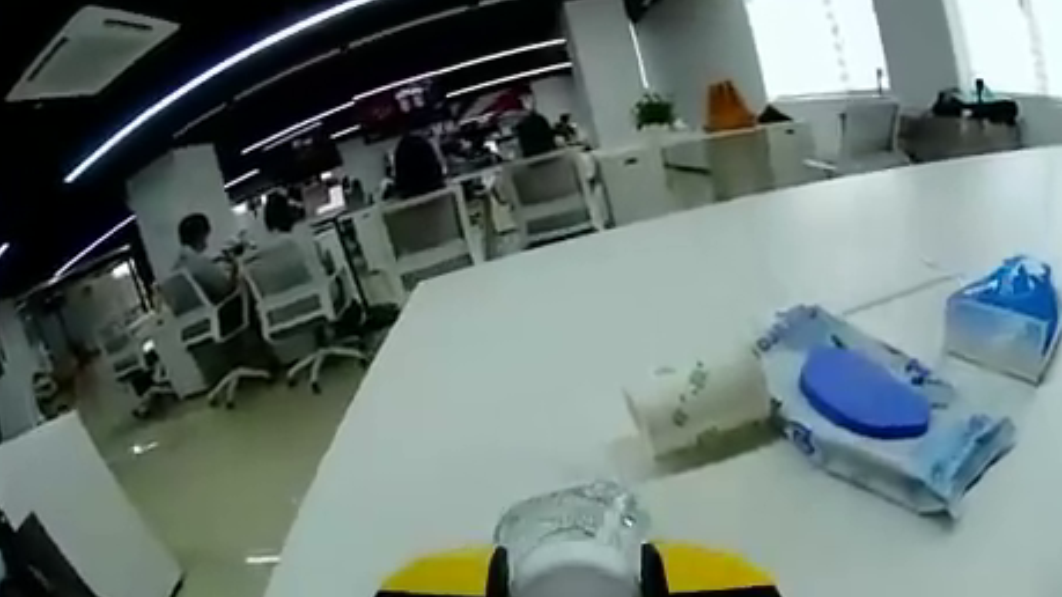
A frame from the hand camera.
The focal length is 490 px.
Turning the picture 90 degrees anticlockwise into portrait, which half would hold the blue tissue packet at (1003, 313), the bottom or top? Return JSON.
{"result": "top"}
If this photo were printed as a transparency, would the blue tissue packet at (1003, 313) appear on the left or right when viewed face-up? Return JSON.
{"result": "right"}
